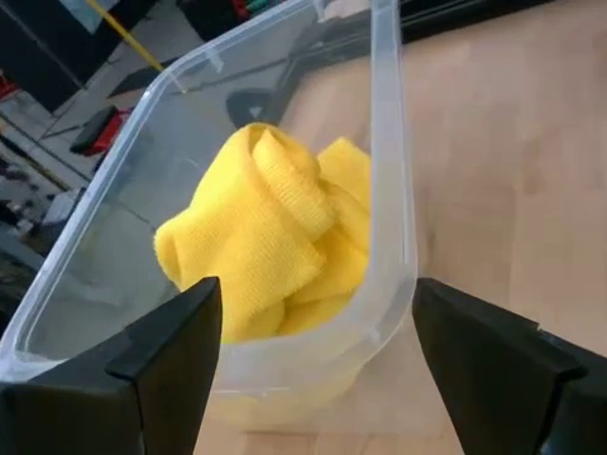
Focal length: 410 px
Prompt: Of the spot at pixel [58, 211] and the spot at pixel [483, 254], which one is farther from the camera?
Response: the spot at pixel [58, 211]

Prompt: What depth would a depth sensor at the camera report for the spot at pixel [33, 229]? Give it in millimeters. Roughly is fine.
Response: ~2581 mm

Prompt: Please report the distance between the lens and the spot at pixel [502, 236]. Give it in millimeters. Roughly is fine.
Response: ~267 mm

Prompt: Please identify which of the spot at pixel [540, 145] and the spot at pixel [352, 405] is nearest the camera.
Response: the spot at pixel [352, 405]

